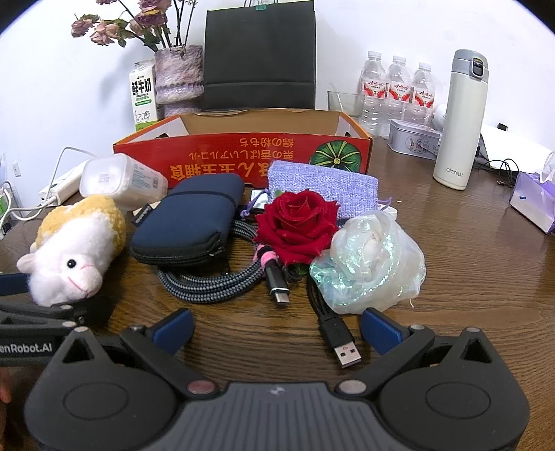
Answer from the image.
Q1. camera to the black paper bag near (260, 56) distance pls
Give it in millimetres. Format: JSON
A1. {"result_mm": 435}

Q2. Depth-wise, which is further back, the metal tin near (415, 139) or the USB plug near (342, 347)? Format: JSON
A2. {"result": "metal tin"}

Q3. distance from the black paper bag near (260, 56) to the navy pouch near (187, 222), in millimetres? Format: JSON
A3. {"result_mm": 476}

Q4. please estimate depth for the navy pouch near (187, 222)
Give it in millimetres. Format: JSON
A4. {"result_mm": 167}

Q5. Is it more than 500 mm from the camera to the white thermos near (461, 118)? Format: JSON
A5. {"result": false}

